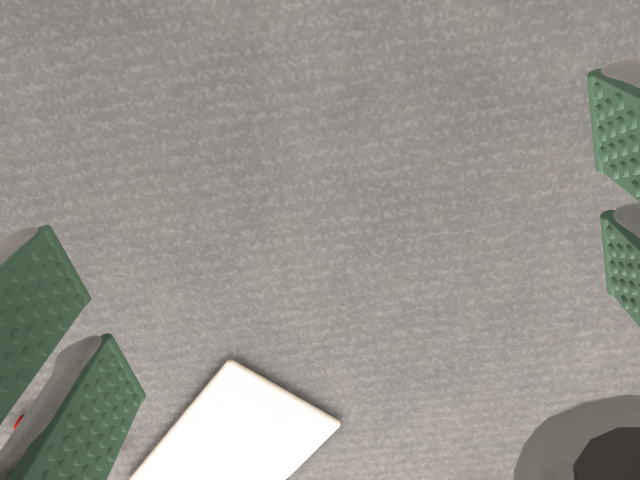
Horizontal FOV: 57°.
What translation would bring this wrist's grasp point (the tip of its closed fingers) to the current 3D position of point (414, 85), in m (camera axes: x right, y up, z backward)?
(0.044, 0.081, -0.164)

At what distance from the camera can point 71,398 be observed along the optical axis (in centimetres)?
12.0

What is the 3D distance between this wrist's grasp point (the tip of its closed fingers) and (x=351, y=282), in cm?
22.0

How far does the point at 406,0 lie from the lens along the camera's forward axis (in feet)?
0.90

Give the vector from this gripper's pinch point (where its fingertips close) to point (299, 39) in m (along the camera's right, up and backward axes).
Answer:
(-0.013, 0.101, -0.156)

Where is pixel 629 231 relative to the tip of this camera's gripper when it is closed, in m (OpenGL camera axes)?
(0.057, 0.005, 0.016)

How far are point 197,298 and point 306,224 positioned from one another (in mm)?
84

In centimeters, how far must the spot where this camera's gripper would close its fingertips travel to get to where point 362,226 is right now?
20.2

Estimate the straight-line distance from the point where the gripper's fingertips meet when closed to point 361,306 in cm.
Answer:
23.0

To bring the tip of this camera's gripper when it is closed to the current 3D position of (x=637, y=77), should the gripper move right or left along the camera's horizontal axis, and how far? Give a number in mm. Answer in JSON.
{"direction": "right", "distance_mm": 49}

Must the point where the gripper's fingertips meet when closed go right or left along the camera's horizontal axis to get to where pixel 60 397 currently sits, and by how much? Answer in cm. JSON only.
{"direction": "left", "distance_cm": 5.6}

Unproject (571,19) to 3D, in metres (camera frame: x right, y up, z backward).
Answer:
(0.119, 0.104, -0.277)

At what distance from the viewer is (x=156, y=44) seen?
11.33 inches

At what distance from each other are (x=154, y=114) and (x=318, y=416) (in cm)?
21.8

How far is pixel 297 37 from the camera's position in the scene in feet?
0.93

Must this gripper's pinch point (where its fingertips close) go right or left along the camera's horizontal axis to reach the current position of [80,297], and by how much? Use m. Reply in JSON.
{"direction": "left", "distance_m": 0.056}

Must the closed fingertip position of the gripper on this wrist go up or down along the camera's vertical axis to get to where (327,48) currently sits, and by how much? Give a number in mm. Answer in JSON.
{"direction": "up", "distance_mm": 97}

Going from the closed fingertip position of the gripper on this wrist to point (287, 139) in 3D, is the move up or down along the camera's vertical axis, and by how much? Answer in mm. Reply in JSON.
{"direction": "up", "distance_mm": 57}

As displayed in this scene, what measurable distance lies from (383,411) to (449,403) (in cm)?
4.4

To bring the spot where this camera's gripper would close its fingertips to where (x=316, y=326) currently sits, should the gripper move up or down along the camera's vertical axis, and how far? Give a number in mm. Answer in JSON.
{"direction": "down", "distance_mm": 50}
